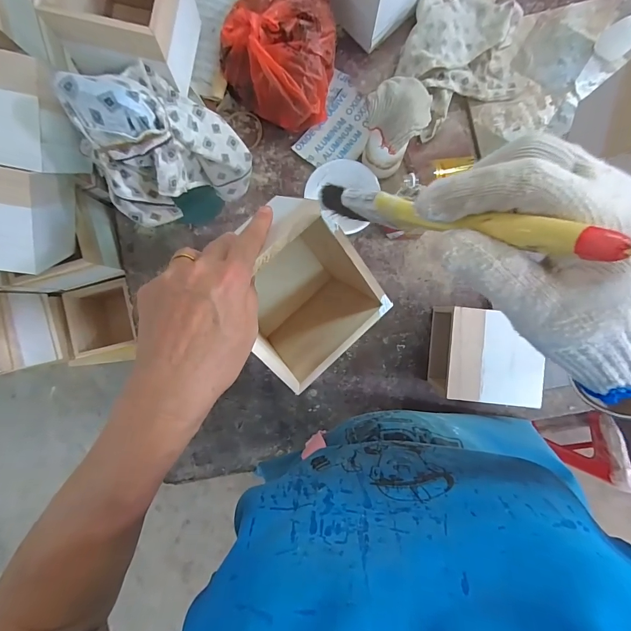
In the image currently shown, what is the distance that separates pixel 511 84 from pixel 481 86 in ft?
0.179

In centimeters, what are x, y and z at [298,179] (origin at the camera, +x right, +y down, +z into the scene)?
(-3.0, -22.9, 59.3)

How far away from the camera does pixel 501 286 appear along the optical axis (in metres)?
0.168

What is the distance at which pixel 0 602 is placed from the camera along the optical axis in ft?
0.769

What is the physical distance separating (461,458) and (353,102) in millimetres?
554

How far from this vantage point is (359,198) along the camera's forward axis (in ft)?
0.710

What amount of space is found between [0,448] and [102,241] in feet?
5.103

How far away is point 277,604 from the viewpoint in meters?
0.178

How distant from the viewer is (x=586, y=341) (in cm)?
17.0

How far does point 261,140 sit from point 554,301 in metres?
0.551

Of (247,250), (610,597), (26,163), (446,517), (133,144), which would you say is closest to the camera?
(610,597)

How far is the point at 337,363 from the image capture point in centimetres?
59.5

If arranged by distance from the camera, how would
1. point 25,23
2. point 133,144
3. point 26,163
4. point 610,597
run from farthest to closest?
1. point 25,23
2. point 26,163
3. point 133,144
4. point 610,597

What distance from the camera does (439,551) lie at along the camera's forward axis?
195 mm

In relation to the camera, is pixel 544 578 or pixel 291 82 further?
pixel 291 82

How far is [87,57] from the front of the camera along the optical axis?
40.6 centimetres

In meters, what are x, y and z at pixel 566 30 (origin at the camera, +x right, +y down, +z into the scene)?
(0.409, -0.465, 0.573)

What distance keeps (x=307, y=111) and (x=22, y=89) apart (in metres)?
0.351

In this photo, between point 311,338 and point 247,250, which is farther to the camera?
point 311,338

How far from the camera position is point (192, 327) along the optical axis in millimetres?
232

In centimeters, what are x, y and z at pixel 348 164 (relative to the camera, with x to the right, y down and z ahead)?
(5.2, -24.4, 56.5)

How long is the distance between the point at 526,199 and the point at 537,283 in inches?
1.56
